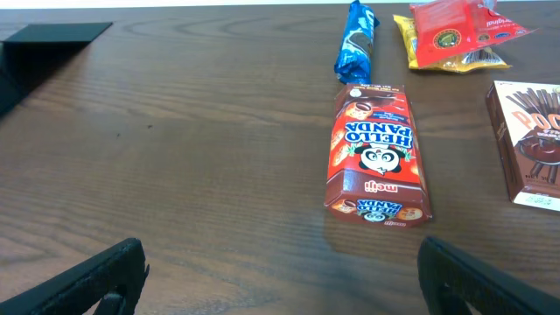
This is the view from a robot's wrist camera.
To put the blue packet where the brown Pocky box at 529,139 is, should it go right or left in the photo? Right
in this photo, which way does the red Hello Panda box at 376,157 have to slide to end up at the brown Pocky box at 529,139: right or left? Right
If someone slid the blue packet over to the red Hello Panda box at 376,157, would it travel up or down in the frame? Down
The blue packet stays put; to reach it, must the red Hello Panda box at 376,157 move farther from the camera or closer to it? Farther
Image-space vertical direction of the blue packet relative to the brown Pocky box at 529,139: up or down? Up
